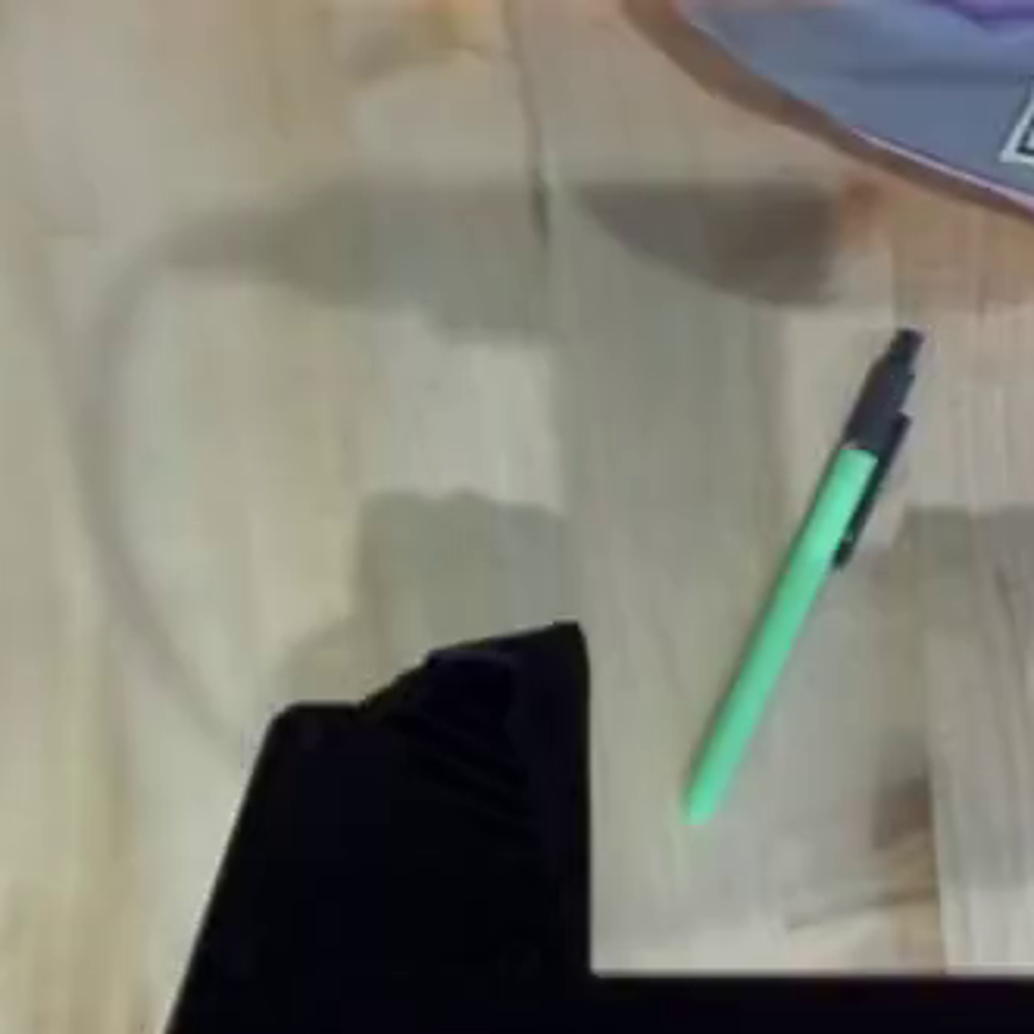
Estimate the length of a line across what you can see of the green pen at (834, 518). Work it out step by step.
Physical size ≈ 14.7 cm
Edges: (697, 823), (918, 333)
Size in the image = √((918 - 697)² + (823 - 333)²) = 538 px
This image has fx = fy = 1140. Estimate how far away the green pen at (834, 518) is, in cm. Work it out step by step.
Depth = focal length × physical size / size in the image = 1140 × 14.7 / 538 = 31.1 cm
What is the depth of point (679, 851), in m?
0.331
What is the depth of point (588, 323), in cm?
30.6
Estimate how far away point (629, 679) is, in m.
0.321
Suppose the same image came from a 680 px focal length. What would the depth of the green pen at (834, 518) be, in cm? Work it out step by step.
Depth = focal length × physical size / size in the image = 680 × 14.7 / 538 = 18.6 cm
